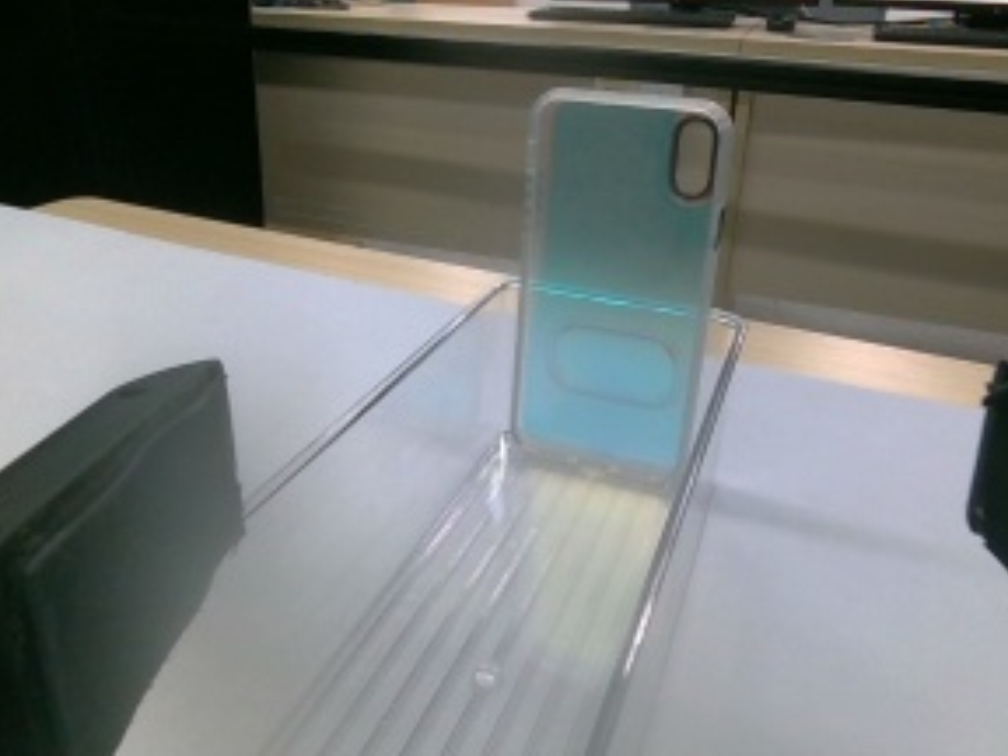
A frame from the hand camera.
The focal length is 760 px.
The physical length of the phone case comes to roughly 148 mm.
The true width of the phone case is 73 mm.
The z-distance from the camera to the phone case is 291 mm.
